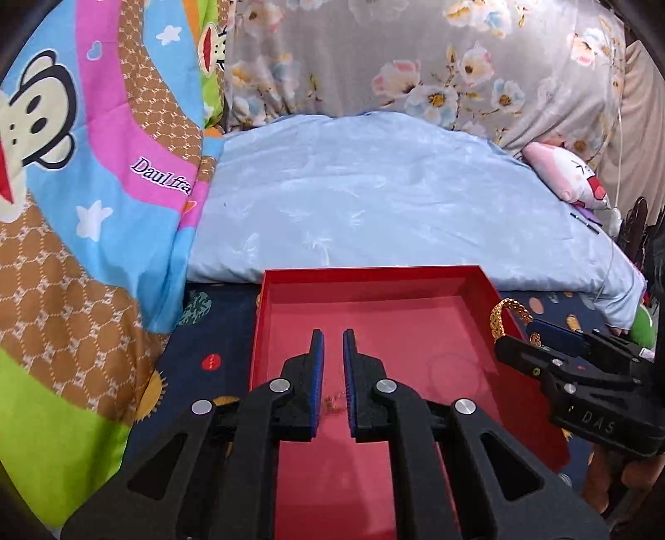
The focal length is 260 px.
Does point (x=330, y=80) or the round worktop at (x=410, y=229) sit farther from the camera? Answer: no round worktop in this image
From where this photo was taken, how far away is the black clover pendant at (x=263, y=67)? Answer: not found
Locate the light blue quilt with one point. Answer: (x=374, y=195)
